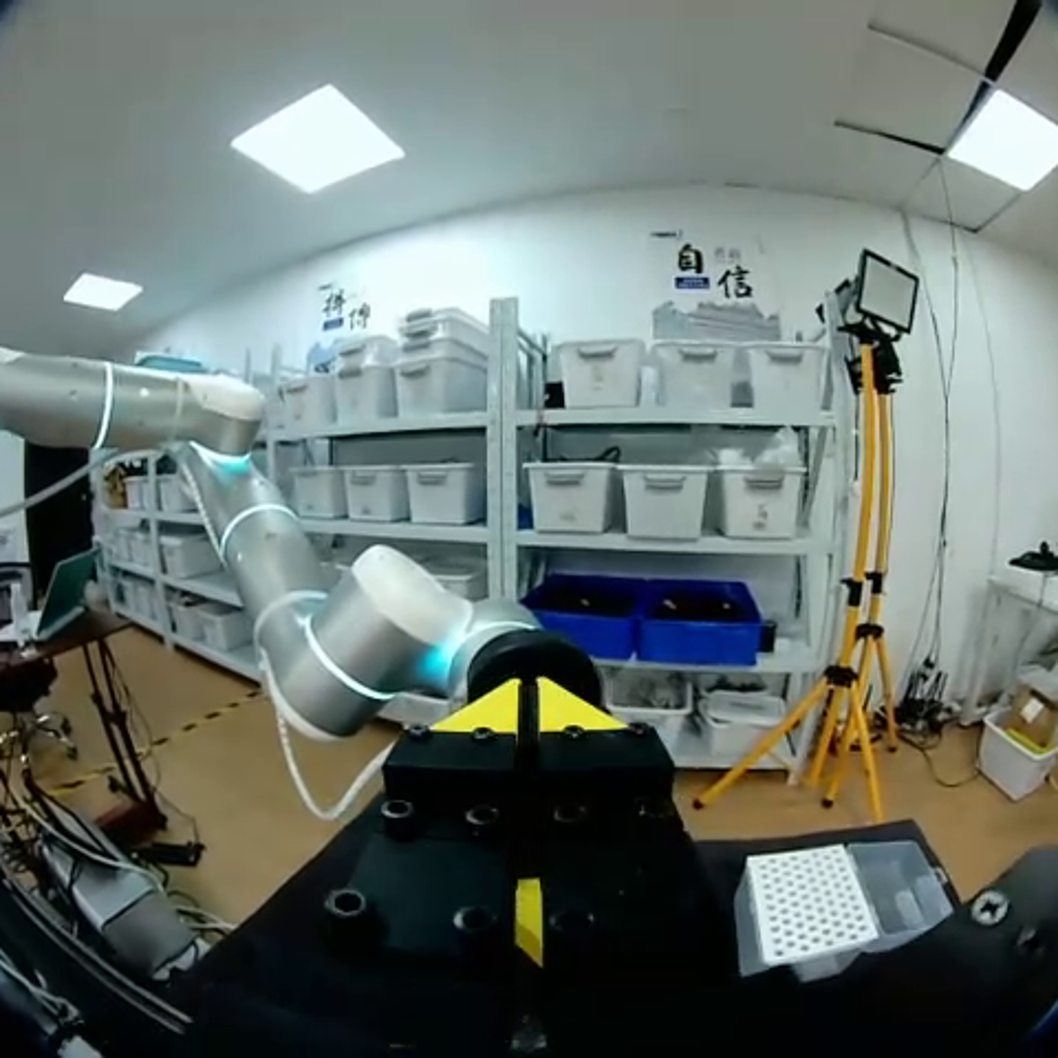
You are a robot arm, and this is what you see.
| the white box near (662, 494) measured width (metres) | 0.24 |
